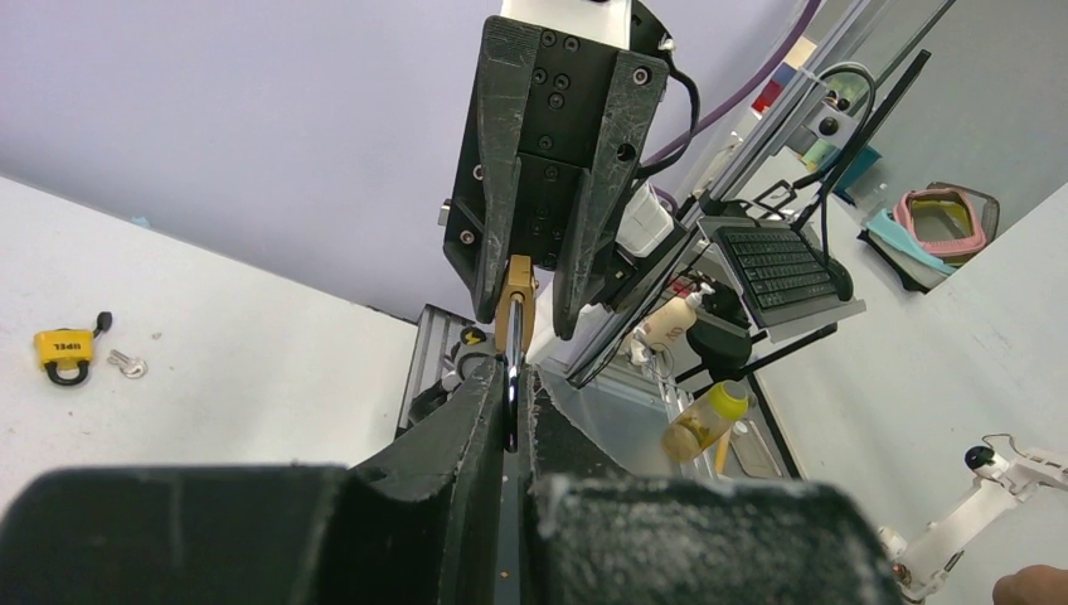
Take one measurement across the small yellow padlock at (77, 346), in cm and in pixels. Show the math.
Actual size ≈ 5.4 cm
Opposite edges: (72, 328), (87, 375)
Size in the image = sqrt((87 - 72)^2 + (375 - 328)^2) = 49 px
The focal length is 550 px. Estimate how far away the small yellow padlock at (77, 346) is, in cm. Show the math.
Distance from the camera = focal length * actual size / size in the image = 550 * 5.4 / 49 = 60.6 cm
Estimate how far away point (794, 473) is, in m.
2.540
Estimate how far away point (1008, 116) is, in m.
2.303
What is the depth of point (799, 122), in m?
0.687
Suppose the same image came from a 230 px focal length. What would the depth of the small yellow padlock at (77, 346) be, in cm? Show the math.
Distance from the camera = focal length * actual size / size in the image = 230 * 5.4 / 49 = 25.3 cm
